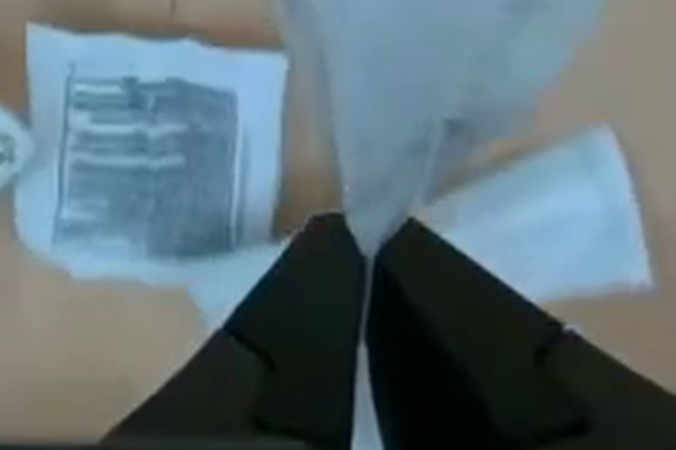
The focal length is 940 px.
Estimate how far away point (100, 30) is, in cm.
17.7
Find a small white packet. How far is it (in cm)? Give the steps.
Position in the image: (146, 195)
Edges: (35, 150), (278, 170)
Apparent size = sqrt((278 - 35)^2 + (170 - 150)^2) = 244 px
Actual size: about 4.9 cm
Distance = focal length * actual size / apparent size = 940 * 4.9 / 244 = 18.9 cm
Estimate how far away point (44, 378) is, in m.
0.220
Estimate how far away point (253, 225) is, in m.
0.192
